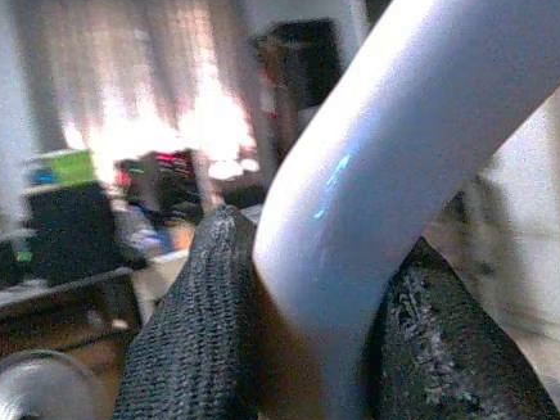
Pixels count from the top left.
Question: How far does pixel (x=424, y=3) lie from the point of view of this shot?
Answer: Approximately 71 mm.

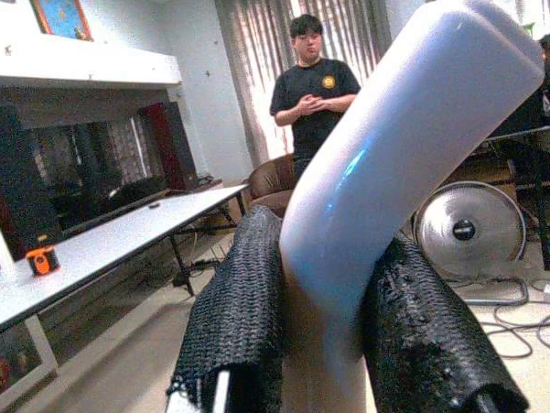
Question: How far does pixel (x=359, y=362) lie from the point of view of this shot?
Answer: Approximately 78 mm.

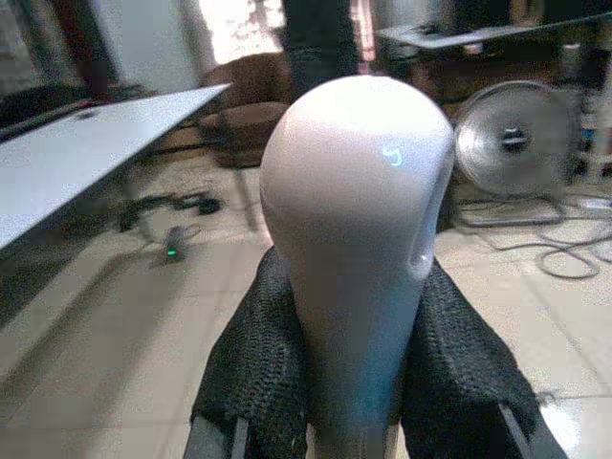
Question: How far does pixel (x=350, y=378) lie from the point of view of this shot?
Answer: Approximately 65 mm.

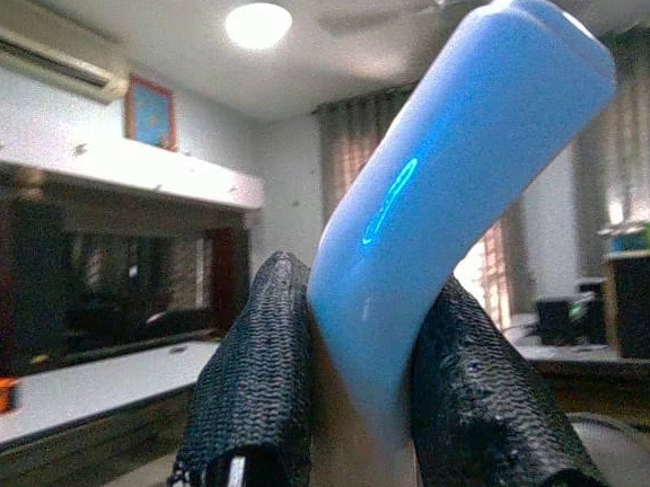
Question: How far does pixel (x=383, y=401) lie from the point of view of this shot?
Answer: Approximately 76 mm.

